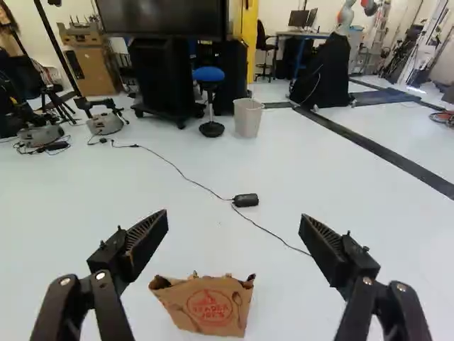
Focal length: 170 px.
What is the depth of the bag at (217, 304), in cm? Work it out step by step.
Actual size ≈ 33.2 cm
Edge pixels: (161, 303), (250, 306)
Apparent size = sqrt((250 - 161)^2 + (306 - 303)^2) = 89 px
Distance = focal length * actual size / apparent size = 170 * 33.2 / 89 = 63.4 cm
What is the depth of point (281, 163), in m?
1.72
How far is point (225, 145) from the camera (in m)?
1.94
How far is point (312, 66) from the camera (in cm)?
275.6
